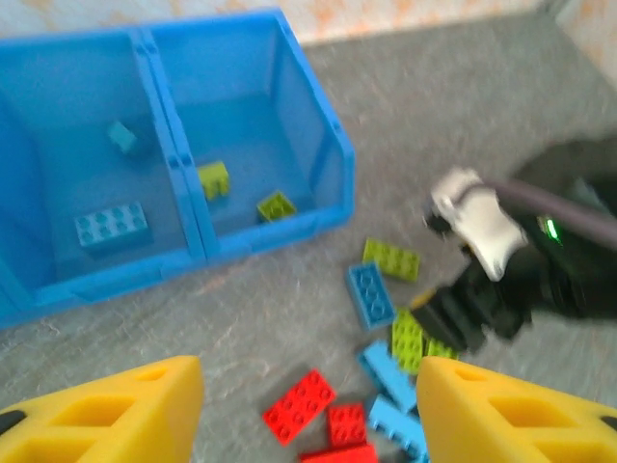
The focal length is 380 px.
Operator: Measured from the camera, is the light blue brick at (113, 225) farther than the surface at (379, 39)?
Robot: no
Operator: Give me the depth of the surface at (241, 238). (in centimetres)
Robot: around 35.7 centimetres
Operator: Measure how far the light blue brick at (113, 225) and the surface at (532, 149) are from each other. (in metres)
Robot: around 0.561 metres
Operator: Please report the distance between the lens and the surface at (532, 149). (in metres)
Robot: around 0.546 metres
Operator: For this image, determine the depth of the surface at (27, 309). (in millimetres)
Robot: around 304 millimetres
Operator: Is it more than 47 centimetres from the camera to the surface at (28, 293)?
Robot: no
